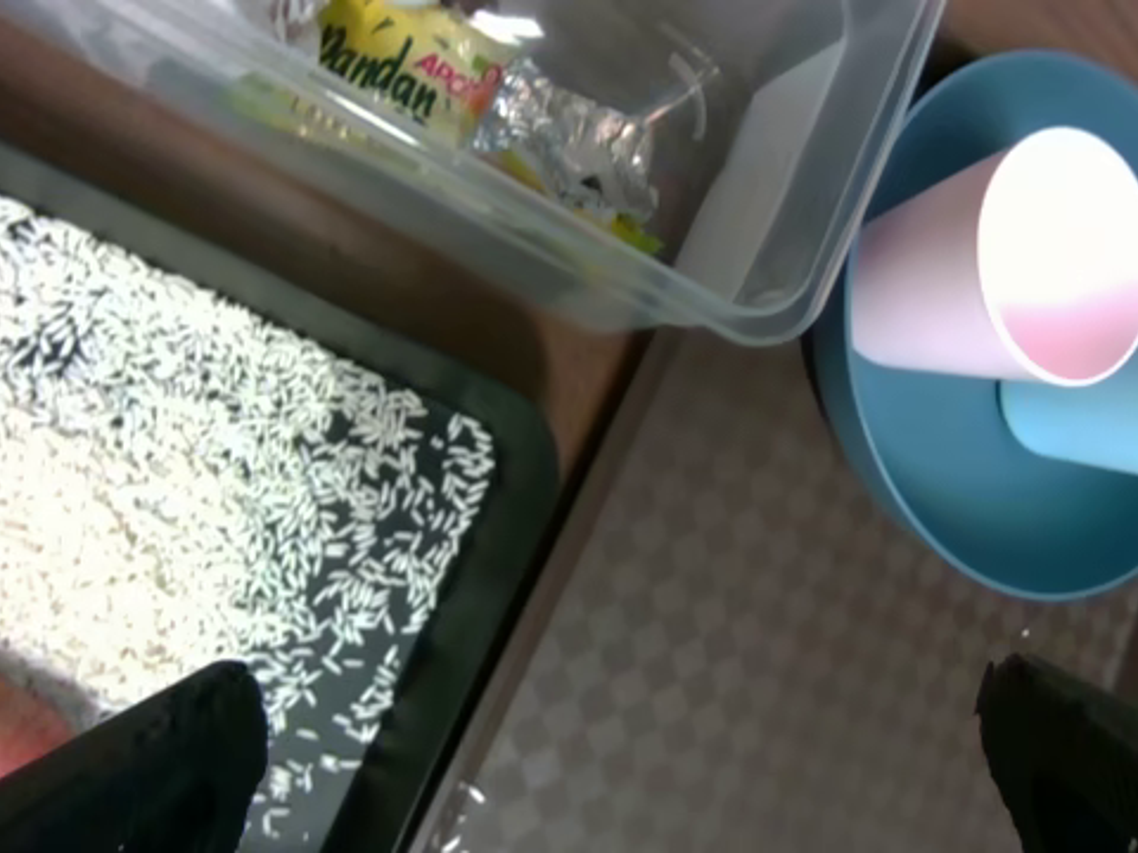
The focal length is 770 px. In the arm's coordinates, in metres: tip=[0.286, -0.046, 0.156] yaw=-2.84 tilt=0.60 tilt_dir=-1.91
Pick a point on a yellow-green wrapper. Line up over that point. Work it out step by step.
Yellow-green wrapper: at (411, 74)
Where the gripper would land: (418, 537)
Error right in the picture ≈ -0.006 m
Error up in the picture ≈ 0.143 m
Picture right, in the arm's axes = (cos(yaw), sin(yaw)) = (cos(-2.84), sin(-2.84)) = (-0.955, -0.297)
Picture up, in the arm's axes = (-sin(yaw), cos(yaw)) = (0.297, -0.955)
Move = error right · picture right + error up · picture up = -0.006 · (-0.955, -0.297) + 0.143 · (0.297, -0.955) = (0.048, -0.135) m
Target = tip + move = (0.286, -0.046) + (0.048, -0.135) = (0.334, -0.181) m
Length of the move = √(0.048² + (-0.135)²) = 0.143 m
Lined up to begin with (within 0.02 m)? 0.143 ≥ 0.02, so no
